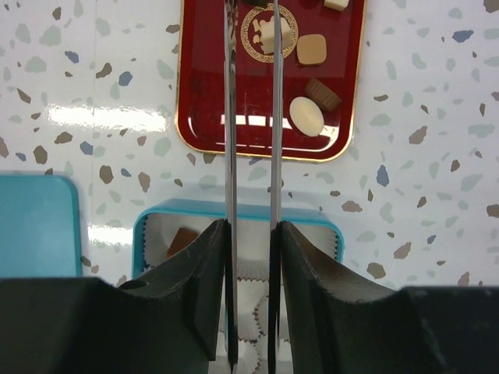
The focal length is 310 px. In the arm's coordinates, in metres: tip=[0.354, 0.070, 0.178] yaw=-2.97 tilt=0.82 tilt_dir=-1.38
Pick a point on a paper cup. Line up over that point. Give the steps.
Paper cup: at (158, 230)
Where the gripper would land: (258, 200)
Error right in the image: about -0.100 m
Error up in the image: about -0.029 m
Image right, in the arm's axes = (cos(yaw), sin(yaw)) = (cos(-2.97), sin(-2.97)) = (-0.985, -0.171)
Image up, in the arm's axes = (-sin(yaw), cos(yaw)) = (0.171, -0.985)
Move = error right * image right + error up * image up = -0.100 * (-0.985, -0.171) + (-0.029) * (0.171, -0.985) = (0.094, 0.046) m
Target = tip + move = (0.354, 0.070) + (0.094, 0.046) = (0.448, 0.116) m
Distance to move = sqrt(0.094^2 + 0.046^2) = 0.105 m
Lined up already (within 0.02 m)? 0.105 >= 0.02, so no
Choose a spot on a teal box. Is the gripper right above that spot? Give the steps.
Teal box: at (312, 220)
Where the gripper would land: (258, 200)
Error right in the image: about 0.048 m
Error up in the image: about -0.012 m
Image right, in the arm's axes = (cos(yaw), sin(yaw)) = (cos(-2.97), sin(-2.97)) = (-0.985, -0.171)
Image up, in the arm's axes = (-sin(yaw), cos(yaw)) = (0.171, -0.985)
Move = error right * image right + error up * image up = 0.048 * (-0.985, -0.171) + (-0.012) * (0.171, -0.985) = (-0.049, 0.004) m
Target = tip + move = (0.354, 0.070) + (-0.049, 0.004) = (0.305, 0.074) m
Distance to move = sqrt((-0.049)^2 + 0.004^2) = 0.049 m
Lined up (within 0.02 m)? 0.049 >= 0.02, so no
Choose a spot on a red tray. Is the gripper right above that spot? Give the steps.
Red tray: at (195, 117)
Where the gripper would land: (258, 200)
Error right in the image: about -0.063 m
Error up in the image: about 0.084 m
Image right, in the arm's axes = (cos(yaw), sin(yaw)) = (cos(-2.97), sin(-2.97)) = (-0.985, -0.171)
Image up, in the arm's axes = (-sin(yaw), cos(yaw)) = (0.171, -0.985)
Move = error right * image right + error up * image up = -0.063 * (-0.985, -0.171) + 0.084 * (0.171, -0.985) = (0.076, -0.072) m
Target = tip + move = (0.354, 0.070) + (0.076, -0.072) = (0.430, -0.002) m
Distance to move = sqrt(0.076^2 + (-0.072)^2) = 0.105 m
Lined up (within 0.02 m)? 0.105 >= 0.02, so no
